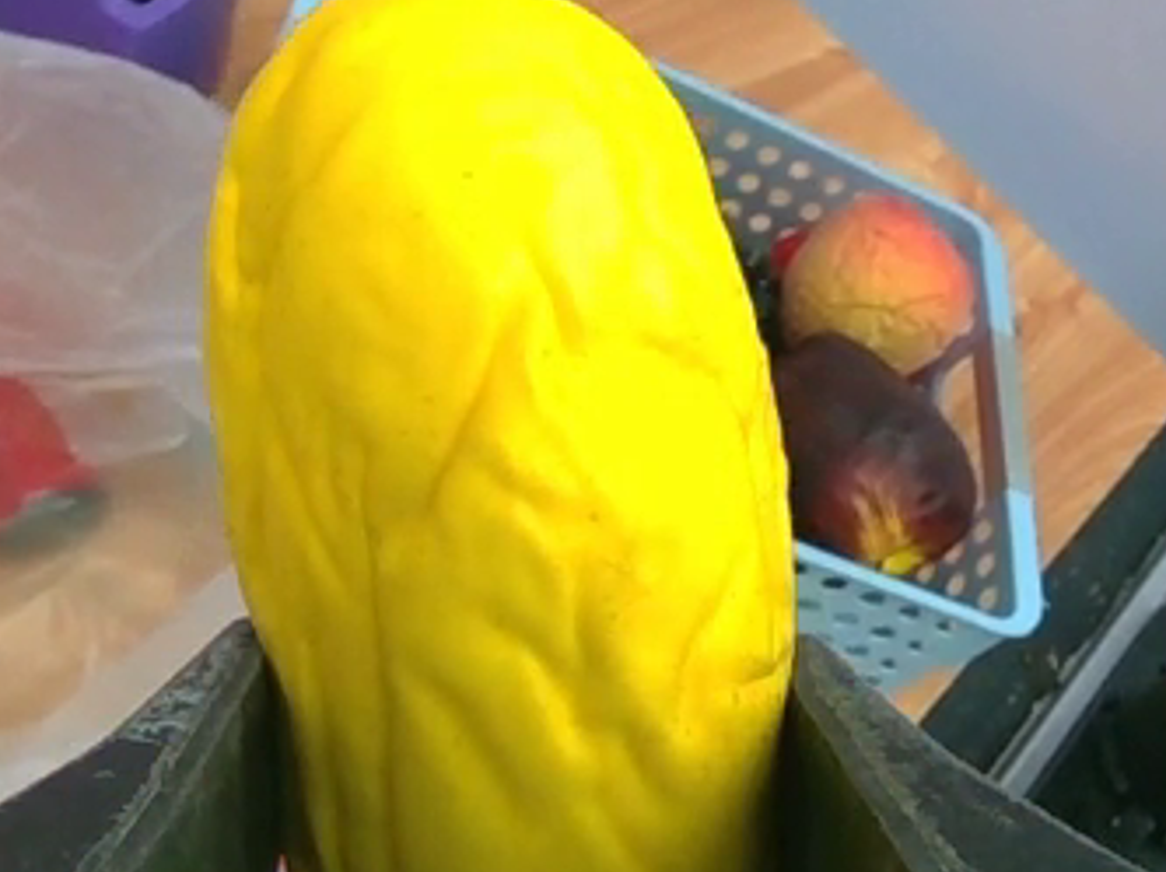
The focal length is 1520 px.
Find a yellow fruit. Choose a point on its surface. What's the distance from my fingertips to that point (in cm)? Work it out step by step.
Where the fingertips would meet: pixel (530, 654), depth ≈ 14.9 cm
Yellow fruit: pixel (491, 400), depth ≈ 10.6 cm
Forward = object depth − fingertip depth = 10.6 − 14.9 = -4.3 cm
Right of the fingertips ≈ -0.2 cm
Down from the fingertips ≈ -2.3 cm
Total distance = √(forward² + right² + down²) = √((-4.3)² + (-0.2)² + (-2.3)²) = 4.9 cm
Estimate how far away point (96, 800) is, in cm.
9.7
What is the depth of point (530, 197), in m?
0.107
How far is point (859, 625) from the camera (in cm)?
50.2
